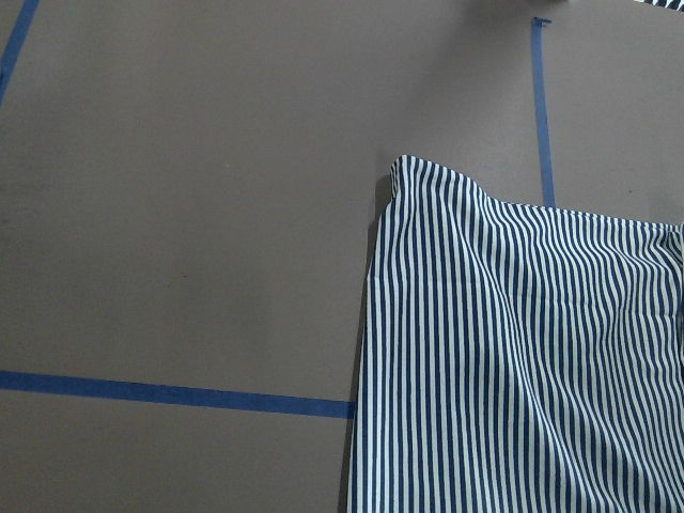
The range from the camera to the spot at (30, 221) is 306 millimeters.
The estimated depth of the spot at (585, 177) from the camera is 396 millimeters.
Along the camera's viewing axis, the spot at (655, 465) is 314 millimeters out.
